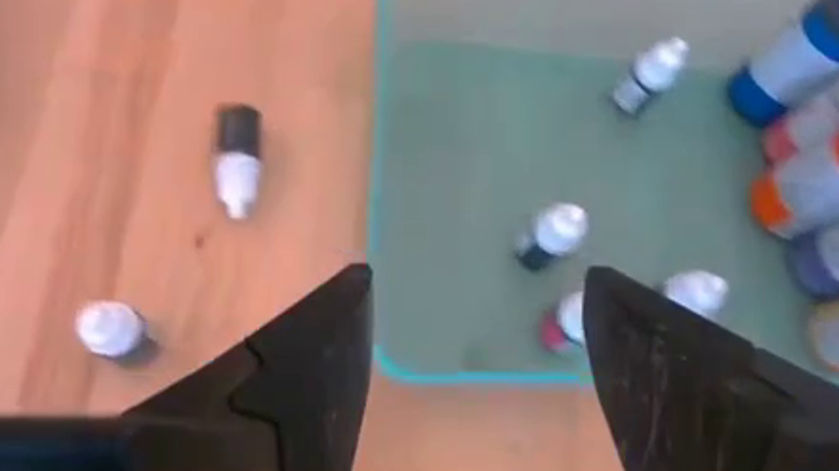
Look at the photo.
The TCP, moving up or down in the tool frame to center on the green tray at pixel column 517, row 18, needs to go 0.031 m up.
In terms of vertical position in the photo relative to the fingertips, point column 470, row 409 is further down.
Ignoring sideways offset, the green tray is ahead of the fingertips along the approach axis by 0.241 m.
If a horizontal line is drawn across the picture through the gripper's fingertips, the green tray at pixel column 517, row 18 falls above it.
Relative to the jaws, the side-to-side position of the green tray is 0.038 m to the right.
